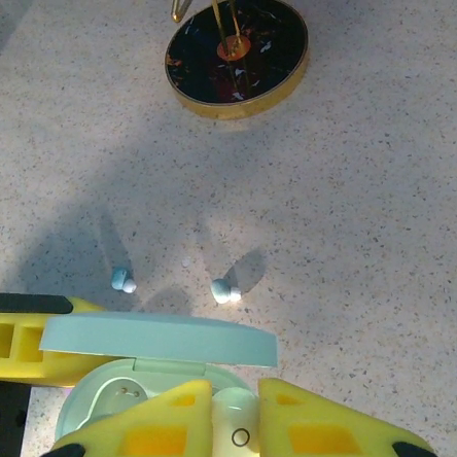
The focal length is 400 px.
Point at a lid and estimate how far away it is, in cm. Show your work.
Position in the image: (163, 337)
Opposite edges: (45, 328), (276, 345)
Apparent size = √((276 - 45)² + (345 - 328)²) = 232 px
True size ≈ 5.4 cm
Depth = focal length · true size / apparent size = 400 · 5.4 / 232 = 9.3 cm
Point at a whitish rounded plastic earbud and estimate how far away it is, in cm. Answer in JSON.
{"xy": [236, 452], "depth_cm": 9.3}
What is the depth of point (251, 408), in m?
0.096
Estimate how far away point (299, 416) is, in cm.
7.2
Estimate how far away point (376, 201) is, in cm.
35.2
